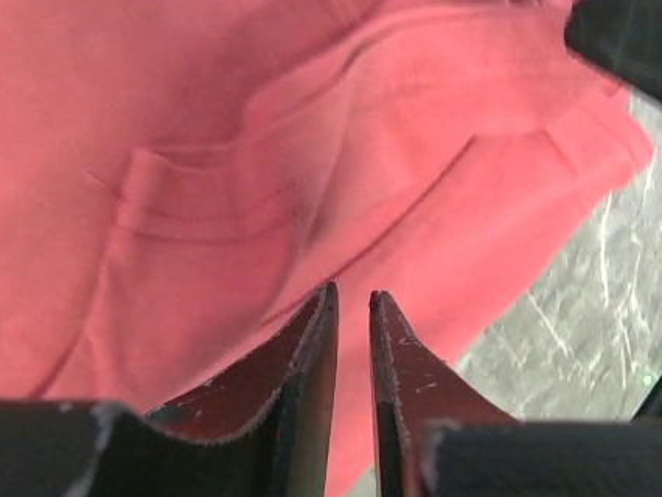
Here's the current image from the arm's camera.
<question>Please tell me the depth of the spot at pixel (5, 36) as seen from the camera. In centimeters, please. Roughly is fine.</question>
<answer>14</answer>
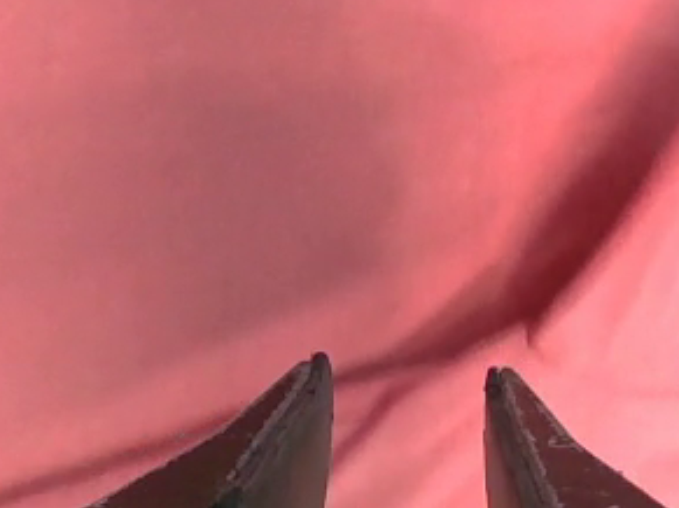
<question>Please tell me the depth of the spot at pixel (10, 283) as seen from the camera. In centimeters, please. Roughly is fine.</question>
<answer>16</answer>
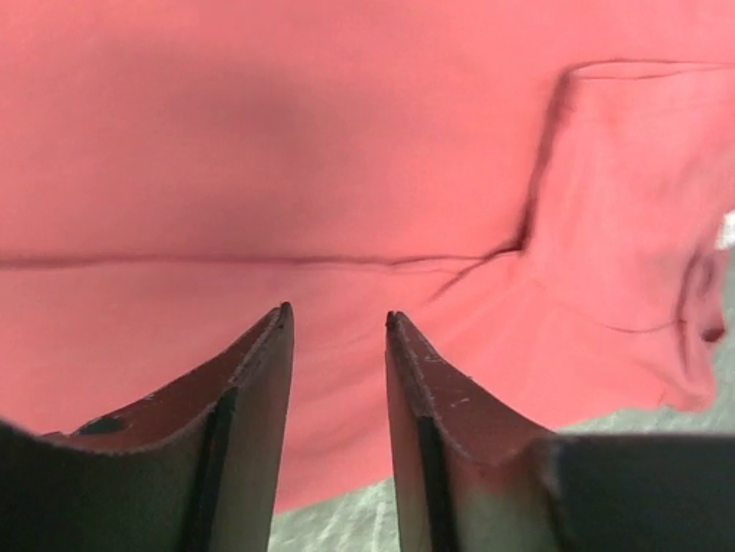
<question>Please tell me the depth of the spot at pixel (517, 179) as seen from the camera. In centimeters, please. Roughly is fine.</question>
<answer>28</answer>
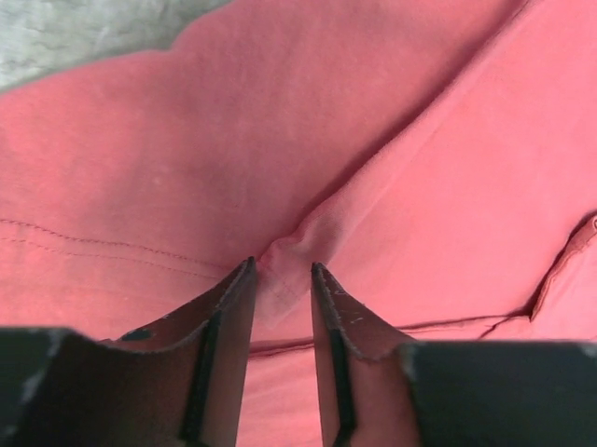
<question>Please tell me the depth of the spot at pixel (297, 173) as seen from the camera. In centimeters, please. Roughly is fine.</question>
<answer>15</answer>
